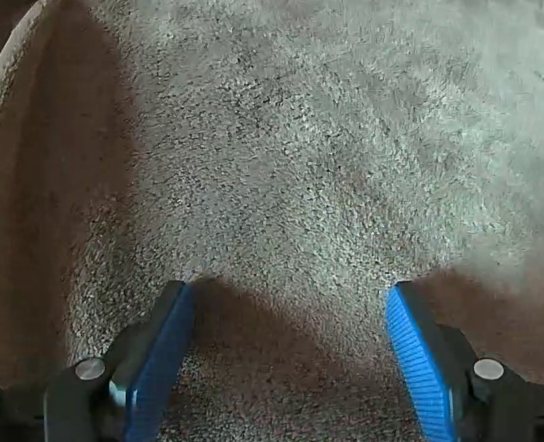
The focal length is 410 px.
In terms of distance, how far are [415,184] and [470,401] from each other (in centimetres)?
9.4

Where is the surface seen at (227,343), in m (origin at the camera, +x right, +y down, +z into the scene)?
(-0.013, 0.035, 0.112)

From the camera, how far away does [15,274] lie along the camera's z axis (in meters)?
0.105

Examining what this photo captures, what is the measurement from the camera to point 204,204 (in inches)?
5.21

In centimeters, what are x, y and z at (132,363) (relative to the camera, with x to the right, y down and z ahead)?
(-2.9, 3.0, 7.7)

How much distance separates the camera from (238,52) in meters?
0.168

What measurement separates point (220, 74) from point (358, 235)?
8.5 centimetres

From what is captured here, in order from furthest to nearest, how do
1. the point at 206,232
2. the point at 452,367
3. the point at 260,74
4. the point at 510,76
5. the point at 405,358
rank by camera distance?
1. the point at 510,76
2. the point at 260,74
3. the point at 206,232
4. the point at 405,358
5. the point at 452,367

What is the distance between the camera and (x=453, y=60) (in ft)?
0.617

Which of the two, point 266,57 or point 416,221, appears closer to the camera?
point 416,221

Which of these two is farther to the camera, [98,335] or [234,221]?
[234,221]

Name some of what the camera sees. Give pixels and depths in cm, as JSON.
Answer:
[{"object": "grey-brown plush towel", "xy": [284, 80], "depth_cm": 16.3}]

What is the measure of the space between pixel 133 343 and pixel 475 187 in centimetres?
13.6

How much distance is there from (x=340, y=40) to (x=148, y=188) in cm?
11.6

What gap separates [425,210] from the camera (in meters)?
0.143

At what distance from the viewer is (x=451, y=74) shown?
0.598 ft

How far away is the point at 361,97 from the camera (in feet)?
0.539

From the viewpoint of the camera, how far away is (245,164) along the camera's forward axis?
5.57 inches
